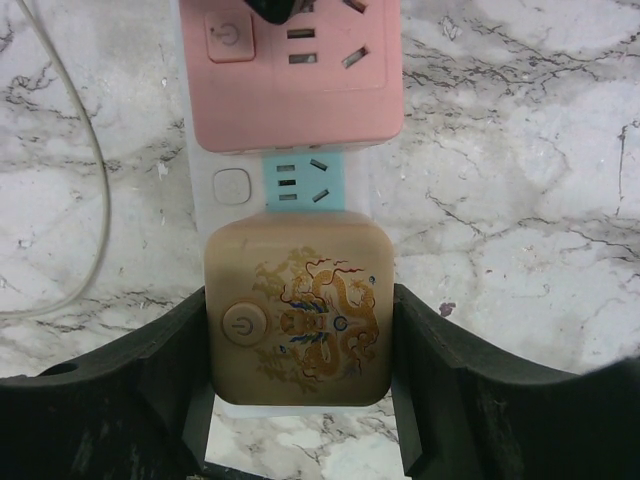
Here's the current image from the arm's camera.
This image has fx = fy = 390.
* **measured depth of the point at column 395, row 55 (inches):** 4
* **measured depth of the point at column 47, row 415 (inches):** 2
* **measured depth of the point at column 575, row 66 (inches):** 7
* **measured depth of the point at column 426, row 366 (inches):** 4
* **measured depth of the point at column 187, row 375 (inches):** 4
